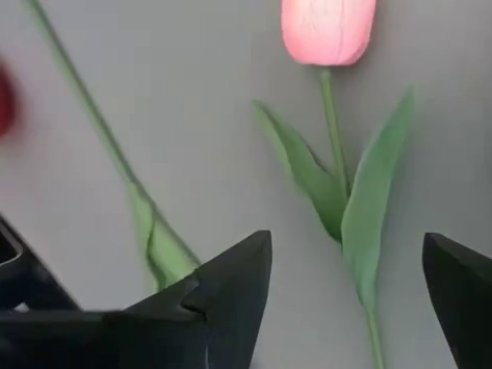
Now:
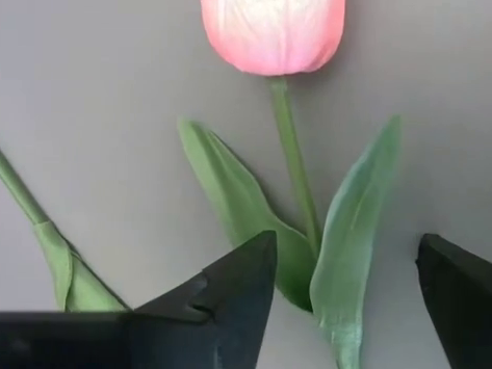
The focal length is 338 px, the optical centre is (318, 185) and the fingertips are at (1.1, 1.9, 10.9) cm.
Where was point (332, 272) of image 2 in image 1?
[358, 211]
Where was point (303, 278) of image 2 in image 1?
[336, 214]
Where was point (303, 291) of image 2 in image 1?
[335, 225]
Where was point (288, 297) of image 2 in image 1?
[324, 227]
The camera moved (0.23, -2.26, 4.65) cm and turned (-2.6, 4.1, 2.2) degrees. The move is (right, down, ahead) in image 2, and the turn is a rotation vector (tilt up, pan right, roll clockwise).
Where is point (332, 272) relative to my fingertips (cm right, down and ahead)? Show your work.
In image 1: (358, 211)
Lens distortion: small
Corrected for the turn = (358, 211) rotated by (2.6, -4.1, -2.2) degrees = (334, 194)
Disparity in y = 194 - 272 = -78 px
Pixels from centre = 194 - 185 = 9 px
Depth = (focal length · move down - pixels from centre · move ahead) / disparity = (338 · (-2.26) - 9 · 4.65) / (-78) = (-763.88 - 41.85) / (-78) = -805.73 / (-78) = 10.3 cm
Right of the camera = (x - centre x) · depth / focal length = (332 - 318) · 10.3 / 338 = 0.4 cm
Down from the camera = (y - centre y) · depth / focal length = (272 - 185) · 10.3 / 338 = 2.7 cm
Offset = (right, down, depth) - fingertips = (0.4, 2.7, 10.3) - (1.1, 1.9, 10.9) = (-0.7, 0.8, -0.6) cm
Between the fingers? yes
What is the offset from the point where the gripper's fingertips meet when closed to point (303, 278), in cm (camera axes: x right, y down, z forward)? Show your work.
In image 1: (336, 214)
Lens distortion: small
Corrected for the turn = (336, 214) rotated by (2.6, -4.1, -2.2) degrees = (313, 198)
Disparity in y = 198 - 278 = -80 px
Pixels from centre = 198 - 185 = 13 px
Depth = (focal length · move down - pixels from centre · move ahead) / disparity = (338 · (-2.26) - 13 · 4.65) / (-80) = (-763.88 - 60.45) / (-80) = -824.33 / (-80) = 10.3 cm
Right of the camera = (x - centre x) · depth / focal length = (303 - 318) · 10.3 / 338 = -0.5 cm
Down from the camera = (y - centre y) · depth / focal length = (278 - 185) · 10.3 / 338 = 2.8 cm
Offset = (right, down, depth) - fingertips = (-0.5, 2.8, 10.3) - (1.1, 1.9, 10.9) = (-1.6, 0.9, -0.6) cm
Between the fingers? yes
